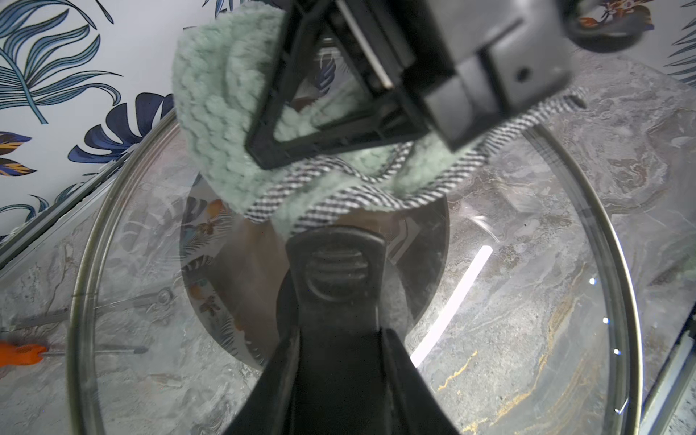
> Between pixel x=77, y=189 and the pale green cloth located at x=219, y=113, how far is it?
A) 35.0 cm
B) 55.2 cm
B)
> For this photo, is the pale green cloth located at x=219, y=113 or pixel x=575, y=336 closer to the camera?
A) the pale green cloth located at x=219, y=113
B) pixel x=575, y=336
A)
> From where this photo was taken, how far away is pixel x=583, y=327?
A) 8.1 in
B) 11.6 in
B)
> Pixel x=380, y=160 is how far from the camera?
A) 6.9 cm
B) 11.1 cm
B)
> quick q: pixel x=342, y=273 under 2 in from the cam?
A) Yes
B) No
B)
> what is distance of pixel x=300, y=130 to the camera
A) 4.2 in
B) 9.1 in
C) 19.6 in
A)
